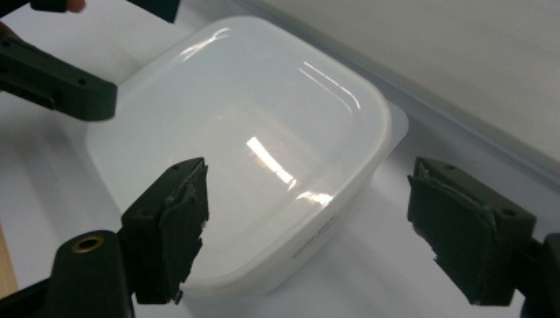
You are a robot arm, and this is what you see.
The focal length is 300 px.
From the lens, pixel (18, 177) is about 8.9 in away.
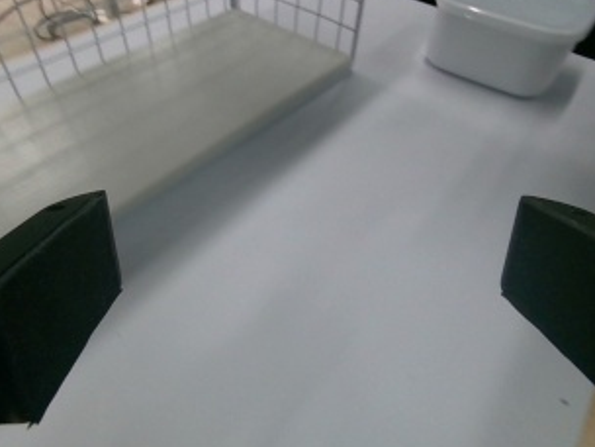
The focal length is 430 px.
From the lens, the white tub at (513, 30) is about 13.7 in away.
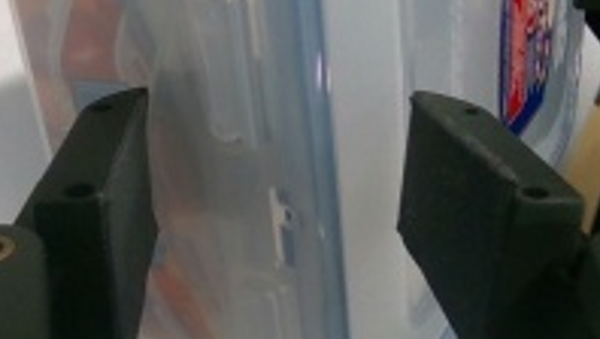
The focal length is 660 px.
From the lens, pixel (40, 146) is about 6.4 in away.
